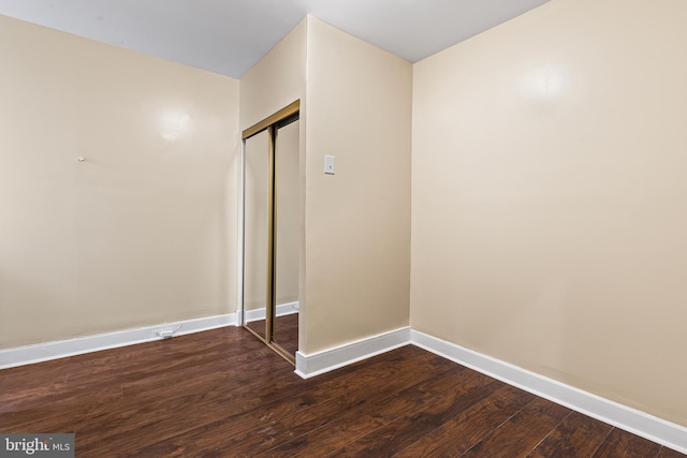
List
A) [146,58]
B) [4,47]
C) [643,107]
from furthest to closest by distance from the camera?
[146,58], [4,47], [643,107]

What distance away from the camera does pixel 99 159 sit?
8.13ft

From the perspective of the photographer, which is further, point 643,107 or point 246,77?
point 246,77

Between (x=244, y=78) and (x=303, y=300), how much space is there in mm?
2206

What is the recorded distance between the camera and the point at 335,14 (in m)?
2.07

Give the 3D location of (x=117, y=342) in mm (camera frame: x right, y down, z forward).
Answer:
(-1822, 918, 2561)

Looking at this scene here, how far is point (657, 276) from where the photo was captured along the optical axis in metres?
1.55

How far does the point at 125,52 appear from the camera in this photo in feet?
8.37

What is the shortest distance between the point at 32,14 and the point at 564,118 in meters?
3.46

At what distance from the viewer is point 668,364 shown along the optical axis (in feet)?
4.98

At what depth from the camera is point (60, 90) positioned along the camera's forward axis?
2.33m

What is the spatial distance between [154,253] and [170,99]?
1.35 meters

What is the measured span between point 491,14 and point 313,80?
121cm

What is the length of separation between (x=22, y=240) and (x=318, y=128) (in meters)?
2.23

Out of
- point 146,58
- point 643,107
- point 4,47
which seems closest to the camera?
point 643,107

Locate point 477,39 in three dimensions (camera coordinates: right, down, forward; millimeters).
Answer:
(950, -1350, 2256)

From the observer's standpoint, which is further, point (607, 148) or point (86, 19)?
point (86, 19)

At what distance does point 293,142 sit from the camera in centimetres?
238

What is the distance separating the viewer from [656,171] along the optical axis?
60.9 inches

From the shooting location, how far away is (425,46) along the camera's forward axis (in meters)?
2.45

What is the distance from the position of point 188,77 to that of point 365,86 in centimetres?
164

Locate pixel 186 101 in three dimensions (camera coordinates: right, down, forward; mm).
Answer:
(-1409, -1144, 2844)

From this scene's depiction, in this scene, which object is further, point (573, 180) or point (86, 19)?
point (86, 19)
